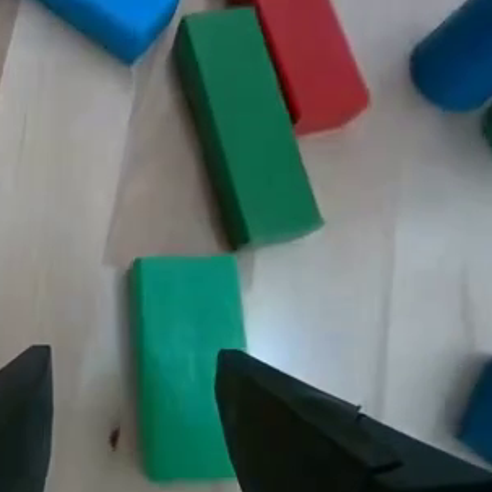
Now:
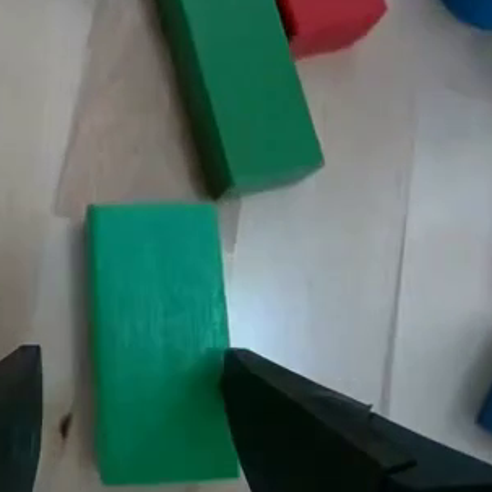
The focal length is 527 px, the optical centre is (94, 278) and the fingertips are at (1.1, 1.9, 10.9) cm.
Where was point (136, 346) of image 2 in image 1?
[173, 369]
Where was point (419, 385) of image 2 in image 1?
[407, 404]
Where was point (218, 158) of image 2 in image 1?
[236, 218]
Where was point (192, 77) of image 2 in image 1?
[215, 153]
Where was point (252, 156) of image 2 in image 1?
[264, 216]
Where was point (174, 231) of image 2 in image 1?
[202, 277]
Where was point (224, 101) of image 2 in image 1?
[241, 174]
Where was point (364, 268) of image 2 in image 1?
[359, 307]
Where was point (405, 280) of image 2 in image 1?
[392, 317]
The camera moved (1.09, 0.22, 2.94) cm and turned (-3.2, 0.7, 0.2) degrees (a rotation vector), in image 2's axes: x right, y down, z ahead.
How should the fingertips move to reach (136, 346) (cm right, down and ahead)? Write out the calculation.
In image 1: (173, 369)
Lens distortion: small
Corrected for the turn = (173, 369) rotated by (3.2, -0.7, -0.2) degrees = (166, 339)
Shift in x = 166 - 136 = 30 px
Pixels from centre = 166 - 94 = 72 px
Depth = (focal length * move right - pixels from centre * move ahead) / shift = (527 * 1.09 - 72 * 2.94) / 30 = (574.43 - 211.68) / 30 = 362.75 / 30 = 12.1 cm
Right of the camera = (x - centre x) * depth / focal length = (136 - 94) * 12.1 / 527 = 1.0 cm
Down from the camera = (y - centre y) * depth / focal length = (346 - 278) * 12.1 / 527 = 1.6 cm
Offset = (right, down, depth) - fingertips = (1.0, 1.6, 12.1) - (1.1, 1.9, 10.9) = (-0.1, -0.3, 1.2) cm
Would the fingertips close on that exact spot? maybe
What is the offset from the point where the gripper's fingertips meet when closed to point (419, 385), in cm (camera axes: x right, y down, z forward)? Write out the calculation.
In image 1: (407, 404)
Lens distortion: small
Corrected for the turn = (407, 404) rotated by (3.2, -0.7, -0.2) degrees = (395, 371)
Shift in x = 395 - 419 = -24 px
Pixels from centre = 395 - 94 = 301 px
Depth = (focal length * move right - pixels from centre * move ahead) / shift = (527 * 1.09 - 301 * 2.94) / (-24) = (574.43 - 884.94) / (-24) = -310.51 / (-24) = 12.9 cm
Right of the camera = (x - centre x) * depth / focal length = (419 - 94) * 12.9 / 527 = 8.0 cm
Down from the camera = (y - centre y) * depth / focal length = (385 - 278) * 12.9 / 527 = 2.6 cm
Offset = (right, down, depth) - fingertips = (8.0, 2.6, 12.9) - (1.1, 1.9, 10.9) = (6.9, 0.7, 2.0) cm
Would the fingertips close on that exact spot? no
